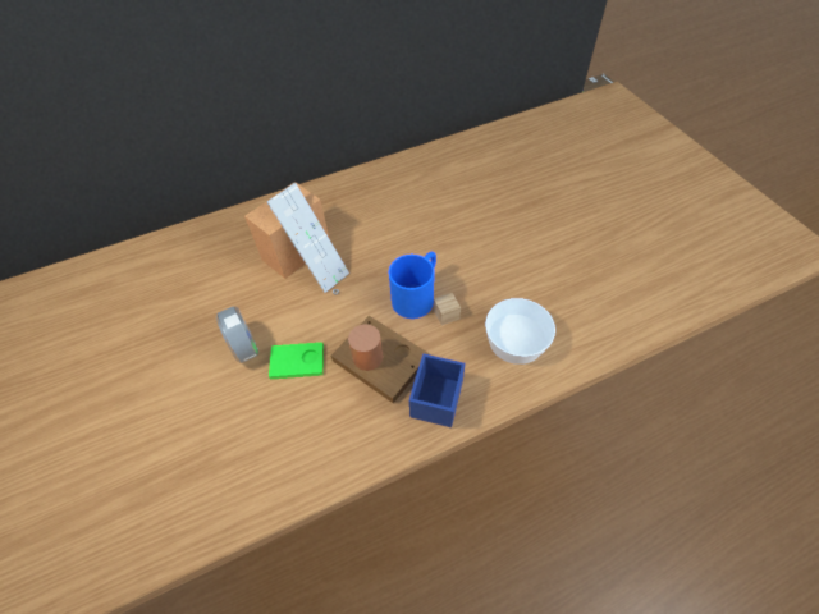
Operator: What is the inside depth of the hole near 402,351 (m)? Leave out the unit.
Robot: 0.007
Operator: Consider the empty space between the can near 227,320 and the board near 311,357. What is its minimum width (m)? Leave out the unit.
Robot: 0.017
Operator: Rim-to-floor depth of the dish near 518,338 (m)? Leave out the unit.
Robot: 0.033
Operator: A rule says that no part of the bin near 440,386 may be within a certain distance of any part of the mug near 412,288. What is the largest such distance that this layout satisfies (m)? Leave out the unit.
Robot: 0.100
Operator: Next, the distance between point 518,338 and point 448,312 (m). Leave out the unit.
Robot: 0.118
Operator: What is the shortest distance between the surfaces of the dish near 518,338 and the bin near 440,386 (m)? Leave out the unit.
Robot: 0.063
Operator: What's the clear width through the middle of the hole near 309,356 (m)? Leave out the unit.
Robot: 0.026
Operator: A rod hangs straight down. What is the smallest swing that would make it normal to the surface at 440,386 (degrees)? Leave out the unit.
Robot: 0
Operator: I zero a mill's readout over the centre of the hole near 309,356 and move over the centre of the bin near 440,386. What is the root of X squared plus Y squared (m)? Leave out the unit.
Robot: 0.208
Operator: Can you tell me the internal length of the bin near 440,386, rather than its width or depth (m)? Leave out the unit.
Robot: 0.068
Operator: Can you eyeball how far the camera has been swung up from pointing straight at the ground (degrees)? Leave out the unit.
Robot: 35
